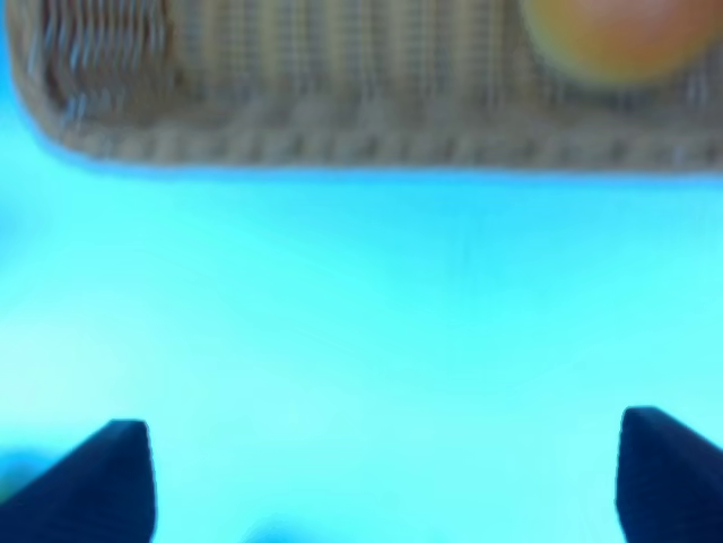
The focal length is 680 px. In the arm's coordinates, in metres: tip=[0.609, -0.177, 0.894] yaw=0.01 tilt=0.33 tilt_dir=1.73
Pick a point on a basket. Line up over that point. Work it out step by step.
Basket: at (340, 79)
Going straight down, the gripper lands at: (390, 323)
Offset right in the image ~ -0.019 m
Offset up in the image ~ 0.098 m
Image right, in the arm's axes = (cos(yaw), sin(yaw)) = (cos(0.01), sin(0.01)) = (1.000, 0.010)
Image up, in the arm's axes = (-sin(yaw), cos(yaw)) = (-0.010, 1.000)
Move = offset right * image right + offset up * image up = -0.019 * (1.000, 0.010) + 0.098 * (-0.010, 1.000) = (-0.020, 0.098) m
New position = tip + move = (0.609, -0.177) + (-0.020, 0.098) = (0.589, -0.079) m
Distance to move = sqrt((-0.020)**2 + 0.098**2) = 0.100 m
Lined up before moving (within 0.02 m)? 0.100 >= 0.02, so no
